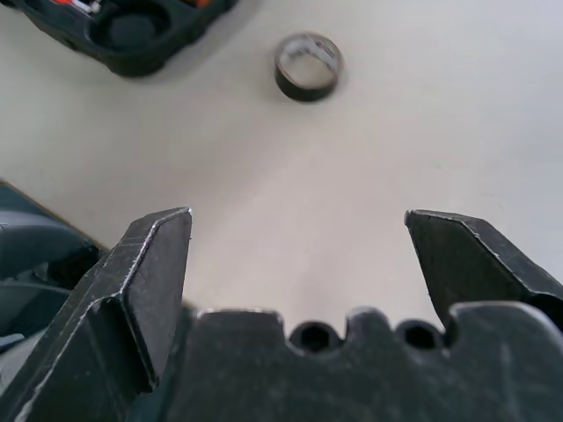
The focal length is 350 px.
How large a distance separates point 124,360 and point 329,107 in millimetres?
216

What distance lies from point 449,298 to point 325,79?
197 mm

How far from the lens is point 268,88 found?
24.5 centimetres

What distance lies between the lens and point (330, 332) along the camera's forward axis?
0.187ft

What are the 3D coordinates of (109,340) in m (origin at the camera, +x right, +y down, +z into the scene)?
(-0.028, 0.022, 0.058)

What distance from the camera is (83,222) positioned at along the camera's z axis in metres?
0.207

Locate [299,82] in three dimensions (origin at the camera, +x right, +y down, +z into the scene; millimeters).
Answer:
(15, -88, 243)

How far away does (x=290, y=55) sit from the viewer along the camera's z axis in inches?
9.80

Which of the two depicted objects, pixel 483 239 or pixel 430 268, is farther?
pixel 430 268

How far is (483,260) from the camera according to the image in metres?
0.069

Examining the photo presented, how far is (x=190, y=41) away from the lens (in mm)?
257

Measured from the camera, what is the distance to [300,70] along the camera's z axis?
9.74 inches

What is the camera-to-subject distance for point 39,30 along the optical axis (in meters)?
0.254

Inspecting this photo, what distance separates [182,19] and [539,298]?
0.259 m

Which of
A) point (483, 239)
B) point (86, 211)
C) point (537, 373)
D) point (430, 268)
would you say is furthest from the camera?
point (86, 211)

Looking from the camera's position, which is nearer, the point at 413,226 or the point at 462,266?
the point at 462,266

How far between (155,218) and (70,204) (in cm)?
16.1

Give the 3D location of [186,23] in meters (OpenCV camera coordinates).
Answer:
(-0.063, -0.129, 0.242)

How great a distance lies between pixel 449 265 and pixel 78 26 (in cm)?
26.7

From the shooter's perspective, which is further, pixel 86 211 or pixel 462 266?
pixel 86 211

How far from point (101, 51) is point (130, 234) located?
20.4cm

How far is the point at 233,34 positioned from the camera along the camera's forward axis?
10.41 inches

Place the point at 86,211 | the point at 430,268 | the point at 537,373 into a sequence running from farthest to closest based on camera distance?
the point at 86,211, the point at 430,268, the point at 537,373
